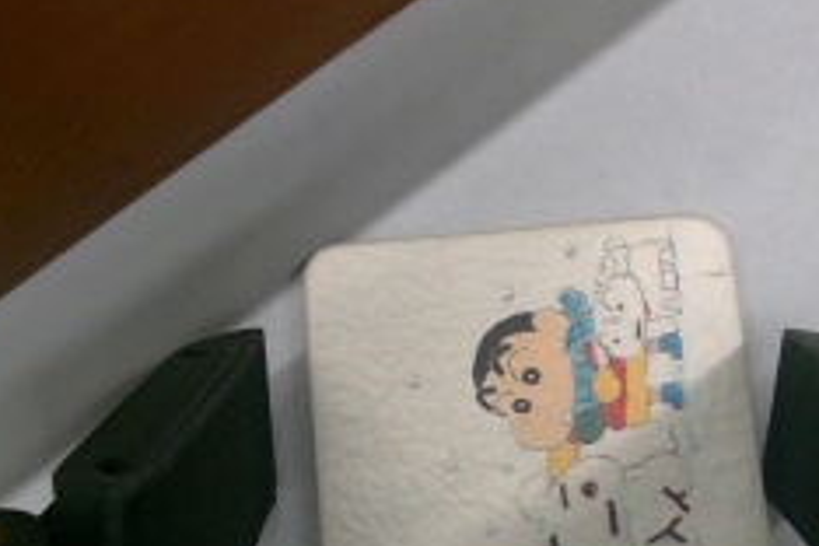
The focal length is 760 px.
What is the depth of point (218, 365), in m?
0.082
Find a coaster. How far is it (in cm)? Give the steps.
Location: (547, 540)
Edges: (320, 470), (753, 434)
Apparent size = √((753 - 320)² + (470 - 434)²) = 434 px
Real size ≈ 5.7 cm
Distance from the camera = focal length × real size / apparent size = 760 × 5.7 / 434 = 10.0 cm
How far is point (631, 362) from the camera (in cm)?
10.0
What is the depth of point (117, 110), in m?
0.088
